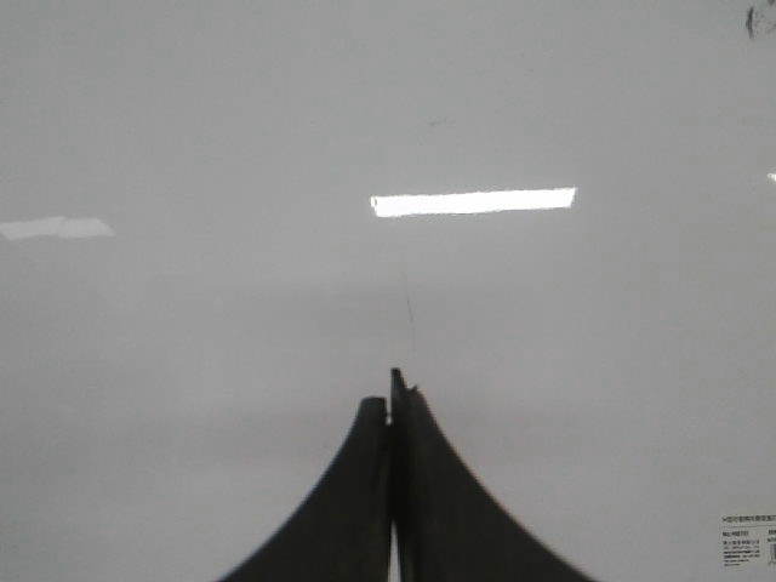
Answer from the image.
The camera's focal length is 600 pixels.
- In the wrist view, how should the gripper be shifted to sit in line with the small printed label at column 747, row 540?
- Right by 168 mm, then down by 146 mm.
- Which side would I find the whiteboard at column 182, row 121 on relative to my fingers, left or right?
- Left.
- how far up or down should you move the gripper, in its own frame, to line up on the whiteboard at column 182, row 121?
- Up by 36 mm.
- How far must the end effector move forward until its tips are level with the small printed label at column 747, row 540?
- Roughly 126 mm.
